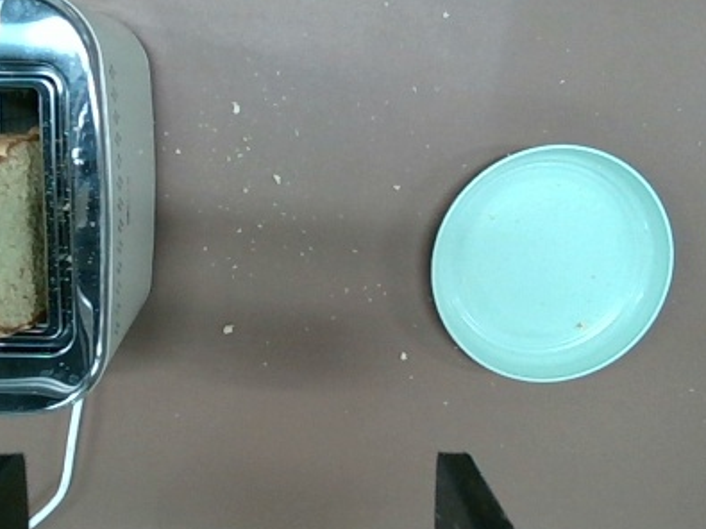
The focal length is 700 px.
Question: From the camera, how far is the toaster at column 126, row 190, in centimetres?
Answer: 42.6

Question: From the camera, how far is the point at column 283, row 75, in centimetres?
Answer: 53.8

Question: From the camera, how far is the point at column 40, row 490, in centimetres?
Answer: 59.9

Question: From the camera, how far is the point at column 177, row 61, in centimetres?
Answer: 52.5

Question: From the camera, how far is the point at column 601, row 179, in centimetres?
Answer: 58.2

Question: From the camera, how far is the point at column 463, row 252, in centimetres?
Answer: 58.6

